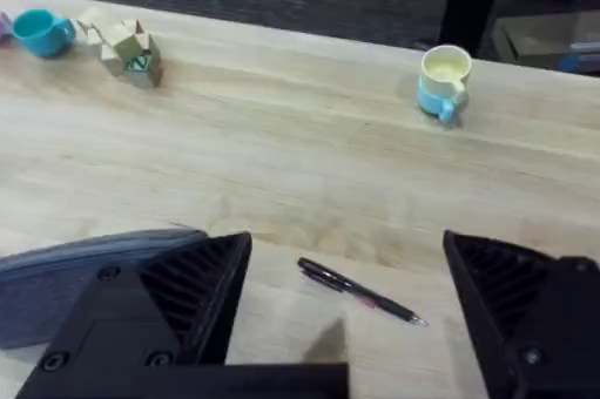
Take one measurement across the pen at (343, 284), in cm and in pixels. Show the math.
True size ≈ 14.5 cm
Endpoints: (297, 263), (428, 324)
Size in the image = √((428 − 297)² + (324 − 263)²) = 145 px
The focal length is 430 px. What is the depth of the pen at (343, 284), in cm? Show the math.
Distance from the camera = focal length × true size / size in the image = 430 × 14.5 / 145 = 43.0 cm
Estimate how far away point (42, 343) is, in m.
0.414
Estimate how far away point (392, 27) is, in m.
1.796
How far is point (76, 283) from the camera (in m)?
0.371
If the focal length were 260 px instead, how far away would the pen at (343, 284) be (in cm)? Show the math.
Distance from the camera = focal length × true size / size in the image = 260 × 14.5 / 145 = 26.0 cm
